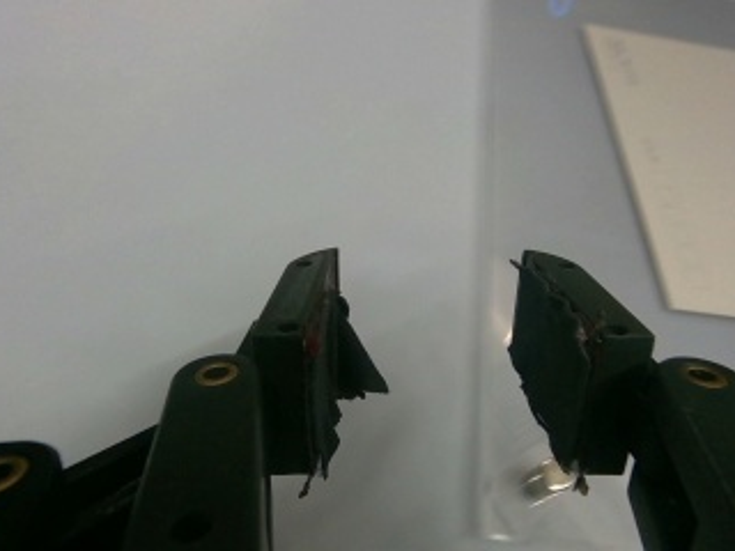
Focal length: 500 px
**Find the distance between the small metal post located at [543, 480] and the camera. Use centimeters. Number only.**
13.1

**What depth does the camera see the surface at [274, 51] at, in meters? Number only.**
0.224

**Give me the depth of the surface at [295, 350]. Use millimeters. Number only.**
73

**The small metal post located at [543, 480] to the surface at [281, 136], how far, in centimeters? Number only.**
14.9

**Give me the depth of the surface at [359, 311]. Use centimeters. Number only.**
15.5

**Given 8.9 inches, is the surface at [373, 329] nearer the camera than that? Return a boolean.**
true

